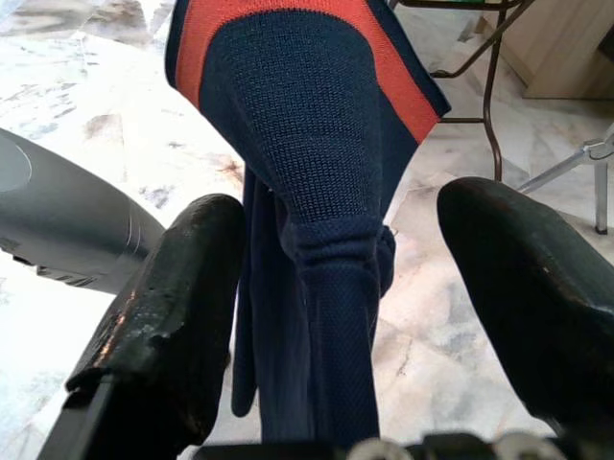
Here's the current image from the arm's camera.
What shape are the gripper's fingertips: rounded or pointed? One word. Rounded
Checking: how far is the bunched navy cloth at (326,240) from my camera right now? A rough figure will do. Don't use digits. seventy-seven millimetres
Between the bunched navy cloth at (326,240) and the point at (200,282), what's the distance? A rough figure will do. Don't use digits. twenty-six millimetres
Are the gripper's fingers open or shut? The gripper's fingers are open.
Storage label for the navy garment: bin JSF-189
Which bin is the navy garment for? Bin JSF-189
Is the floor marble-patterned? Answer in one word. Yes
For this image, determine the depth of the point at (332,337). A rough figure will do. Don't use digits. seventy-two millimetres
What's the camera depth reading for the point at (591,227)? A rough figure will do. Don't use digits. one thousand eighty-eight millimetres
